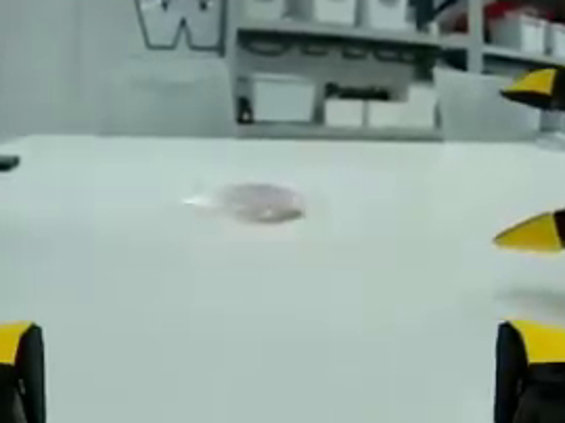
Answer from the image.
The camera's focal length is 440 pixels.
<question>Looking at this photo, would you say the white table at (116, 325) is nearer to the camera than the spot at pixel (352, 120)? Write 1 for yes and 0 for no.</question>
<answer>1</answer>
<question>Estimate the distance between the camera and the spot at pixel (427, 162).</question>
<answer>90.2 cm.</answer>
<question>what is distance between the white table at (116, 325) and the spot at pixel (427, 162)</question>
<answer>Roughly 80.0 cm in a straight line.</answer>
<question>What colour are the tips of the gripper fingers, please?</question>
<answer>Yellow, with black parts.</answer>
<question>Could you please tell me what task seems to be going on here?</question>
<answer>A robot or hand-held gripper seems to be approaching a small, shiny object on a table, perhaps to pick it up.</answer>
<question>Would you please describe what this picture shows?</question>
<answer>A blurry view from a gripper shows a white tabletop with a flat, pale pinkish-grey, shiny object on it, yellow and black gripper tips at the edges, and shelves holding white bins in the background.</answer>
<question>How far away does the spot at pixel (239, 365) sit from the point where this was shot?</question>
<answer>Maybe 20.4 cm.</answer>
